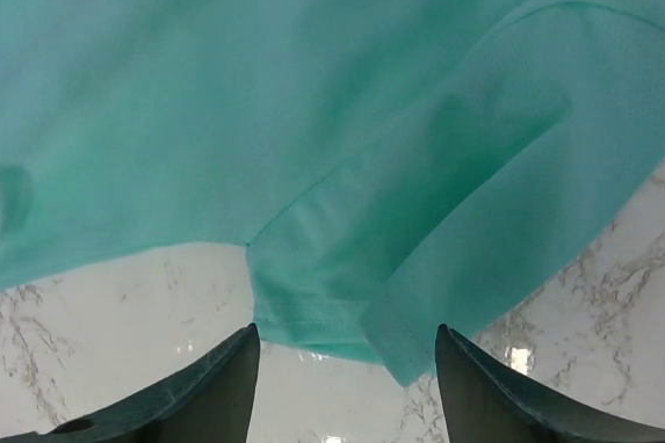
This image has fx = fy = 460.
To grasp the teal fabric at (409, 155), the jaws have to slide right.
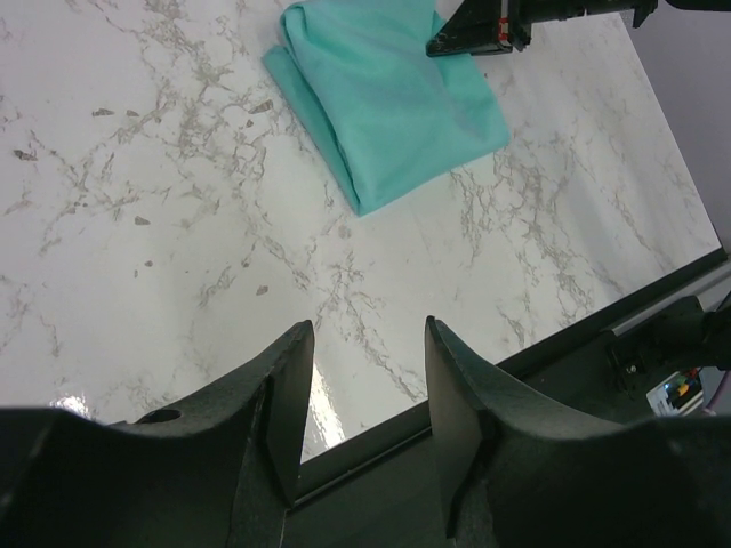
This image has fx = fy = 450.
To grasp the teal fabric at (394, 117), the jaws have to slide right.
